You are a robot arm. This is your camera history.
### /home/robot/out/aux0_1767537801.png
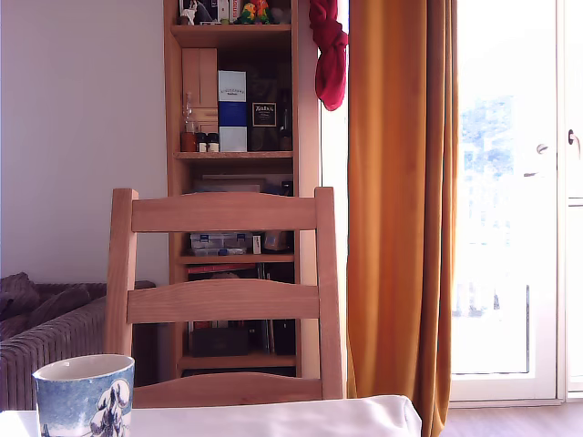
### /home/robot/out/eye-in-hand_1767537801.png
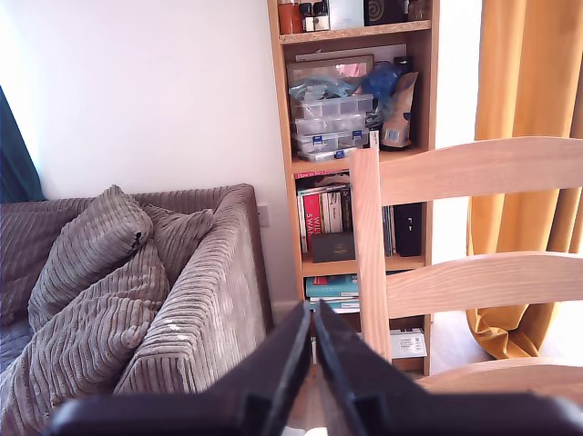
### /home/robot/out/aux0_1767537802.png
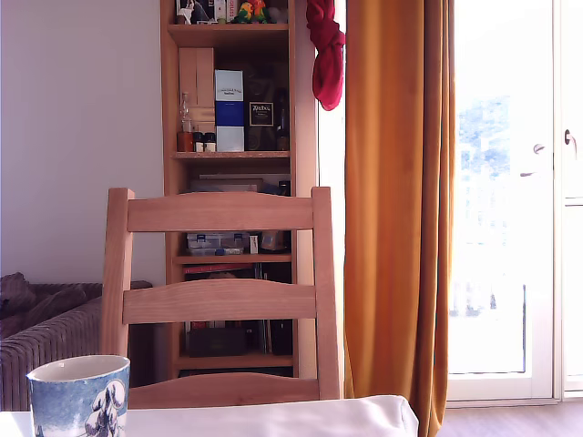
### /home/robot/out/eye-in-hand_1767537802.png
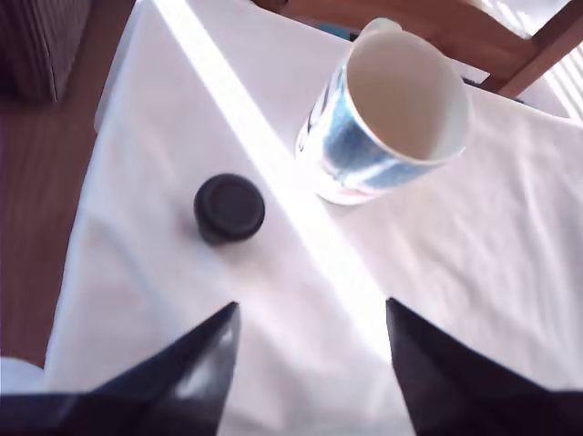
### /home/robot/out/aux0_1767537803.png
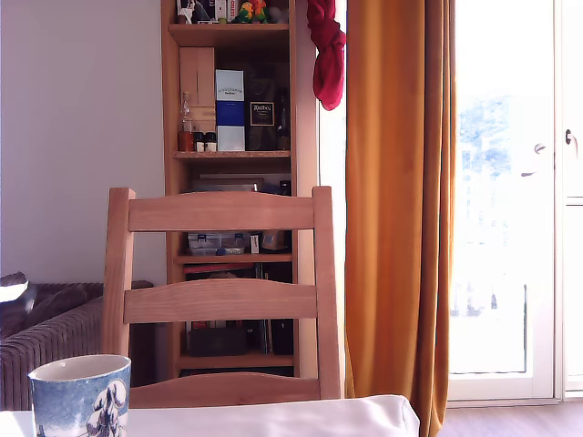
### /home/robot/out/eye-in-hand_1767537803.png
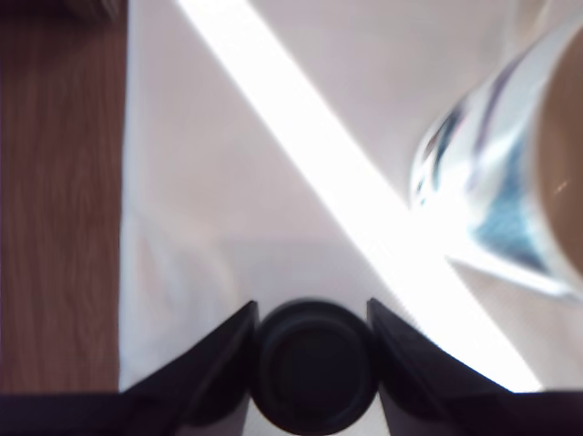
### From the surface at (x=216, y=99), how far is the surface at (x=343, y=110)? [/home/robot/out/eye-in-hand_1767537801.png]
About 0.50 metres apart.

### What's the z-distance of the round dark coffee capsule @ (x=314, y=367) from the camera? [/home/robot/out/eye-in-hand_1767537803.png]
Close to 0.11 metres.

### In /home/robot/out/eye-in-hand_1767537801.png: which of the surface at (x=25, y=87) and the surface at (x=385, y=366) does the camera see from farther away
the surface at (x=25, y=87)

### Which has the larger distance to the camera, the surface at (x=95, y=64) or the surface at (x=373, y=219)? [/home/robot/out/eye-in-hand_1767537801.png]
The surface at (x=95, y=64) is the farther one.

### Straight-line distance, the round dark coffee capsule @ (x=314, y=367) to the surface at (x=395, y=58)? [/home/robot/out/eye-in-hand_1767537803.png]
Estimated: 0.12 metres.

